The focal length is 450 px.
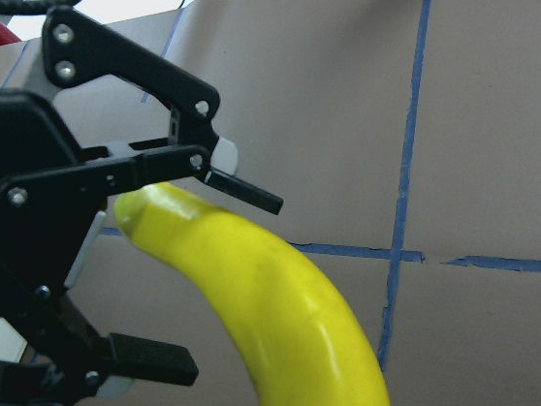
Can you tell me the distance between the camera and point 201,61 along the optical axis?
0.654 m

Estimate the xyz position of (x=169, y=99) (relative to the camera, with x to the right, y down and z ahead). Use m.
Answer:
(-0.038, -0.039, 0.168)

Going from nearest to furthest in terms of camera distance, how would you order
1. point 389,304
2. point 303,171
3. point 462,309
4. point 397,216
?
1. point 462,309
2. point 389,304
3. point 397,216
4. point 303,171

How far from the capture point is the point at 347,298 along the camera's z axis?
403 millimetres

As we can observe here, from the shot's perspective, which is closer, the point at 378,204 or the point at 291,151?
the point at 378,204

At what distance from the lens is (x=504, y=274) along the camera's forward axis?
1.172ft

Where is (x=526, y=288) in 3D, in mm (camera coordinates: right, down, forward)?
(201, 67, 346)

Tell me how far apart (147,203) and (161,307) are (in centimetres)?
31.5

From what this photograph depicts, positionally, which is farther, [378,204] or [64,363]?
[378,204]

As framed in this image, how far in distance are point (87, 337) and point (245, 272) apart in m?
0.070

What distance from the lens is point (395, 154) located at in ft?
1.475

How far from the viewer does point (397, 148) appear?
0.452 m

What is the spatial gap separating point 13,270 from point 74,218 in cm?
2.7

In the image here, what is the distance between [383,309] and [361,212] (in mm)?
97

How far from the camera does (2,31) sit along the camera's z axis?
1.072m

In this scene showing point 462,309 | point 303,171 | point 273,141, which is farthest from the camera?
point 273,141

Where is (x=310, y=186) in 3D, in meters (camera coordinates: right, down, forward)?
(0.043, -0.018, 0.475)

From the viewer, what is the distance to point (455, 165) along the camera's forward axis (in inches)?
16.42

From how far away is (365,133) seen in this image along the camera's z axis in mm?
477

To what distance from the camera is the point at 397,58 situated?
50.4cm

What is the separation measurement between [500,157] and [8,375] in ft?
1.310

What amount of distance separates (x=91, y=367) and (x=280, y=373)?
0.083 m
